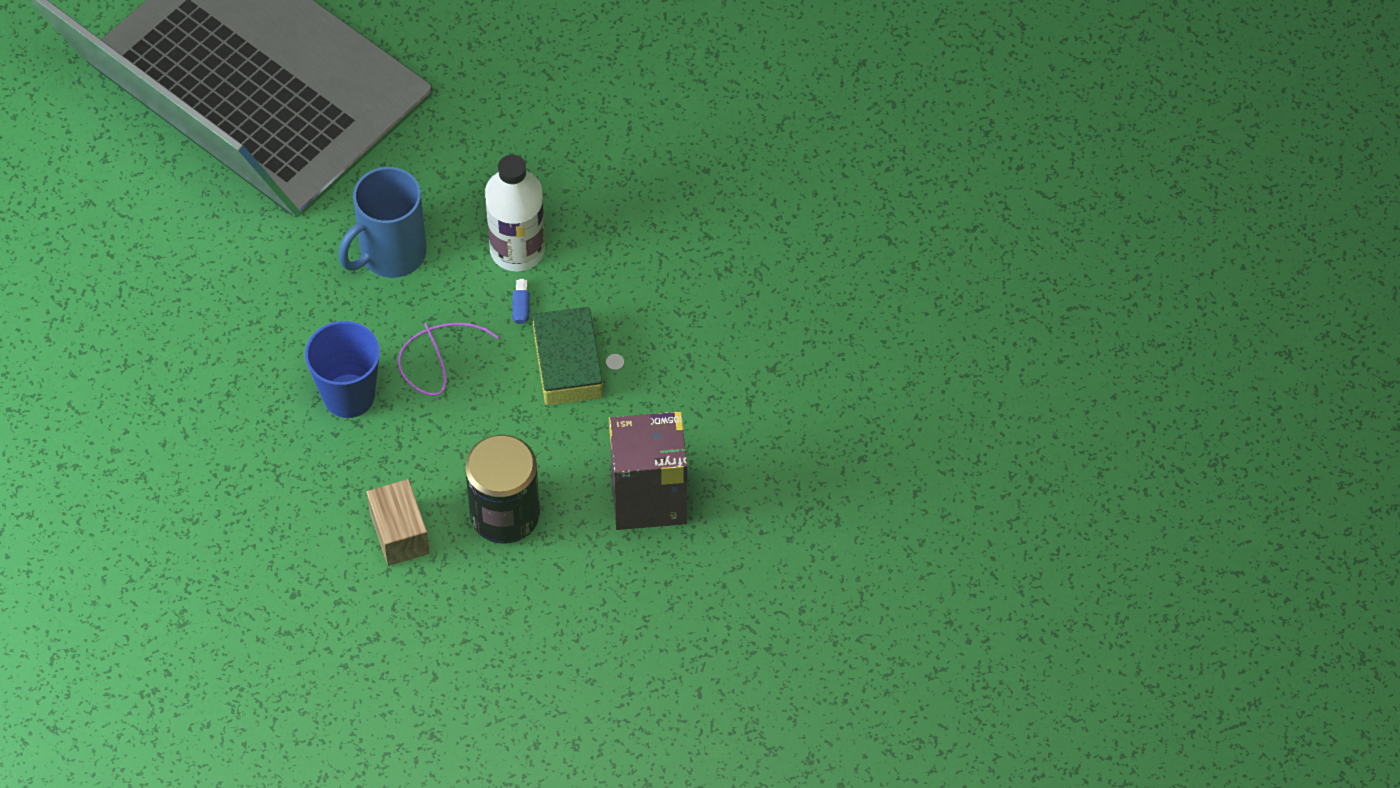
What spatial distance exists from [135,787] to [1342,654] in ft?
4.097

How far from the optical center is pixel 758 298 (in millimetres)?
3896

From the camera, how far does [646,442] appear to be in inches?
143.99

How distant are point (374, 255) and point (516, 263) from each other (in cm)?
15.6

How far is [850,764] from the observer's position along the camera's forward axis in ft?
11.842

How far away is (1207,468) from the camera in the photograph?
3790 millimetres

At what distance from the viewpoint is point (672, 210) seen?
395.5 centimetres

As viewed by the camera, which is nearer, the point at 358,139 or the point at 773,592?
the point at 773,592

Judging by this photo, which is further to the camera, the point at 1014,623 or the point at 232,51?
the point at 232,51

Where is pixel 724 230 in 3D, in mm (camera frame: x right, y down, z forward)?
(27, -182, 3941)

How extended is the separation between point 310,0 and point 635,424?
0.746 metres

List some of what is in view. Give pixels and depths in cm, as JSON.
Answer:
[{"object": "cup", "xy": [344, 367], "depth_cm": 382.8}, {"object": "mug", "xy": [387, 224], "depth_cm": 381.5}]

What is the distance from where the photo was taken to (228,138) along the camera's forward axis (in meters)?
3.748

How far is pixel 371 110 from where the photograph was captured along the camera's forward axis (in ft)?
13.146

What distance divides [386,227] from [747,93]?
477 mm

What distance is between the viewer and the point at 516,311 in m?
3.869

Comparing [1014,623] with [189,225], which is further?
[189,225]

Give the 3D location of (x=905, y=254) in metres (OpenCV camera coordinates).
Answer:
(0.228, -0.155, 3.927)
